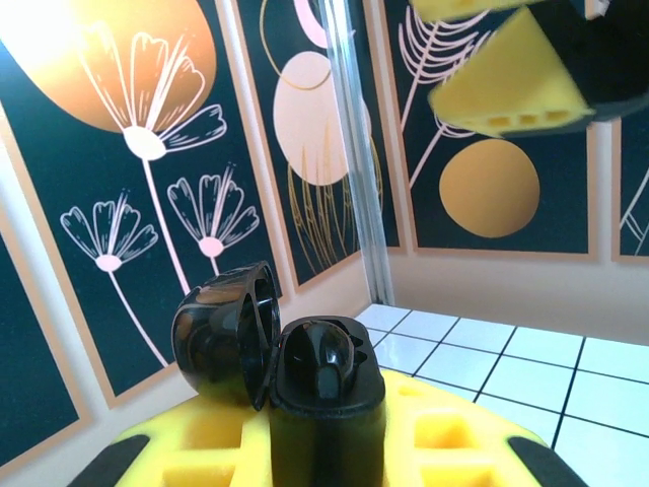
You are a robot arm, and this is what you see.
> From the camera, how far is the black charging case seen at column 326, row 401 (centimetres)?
6.2
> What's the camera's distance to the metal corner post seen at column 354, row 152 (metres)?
0.842
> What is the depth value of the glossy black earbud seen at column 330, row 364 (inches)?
2.6
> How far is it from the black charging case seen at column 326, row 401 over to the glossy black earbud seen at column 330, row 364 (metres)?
0.006
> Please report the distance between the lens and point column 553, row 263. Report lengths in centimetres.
69.0
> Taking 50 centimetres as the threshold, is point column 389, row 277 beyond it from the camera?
yep
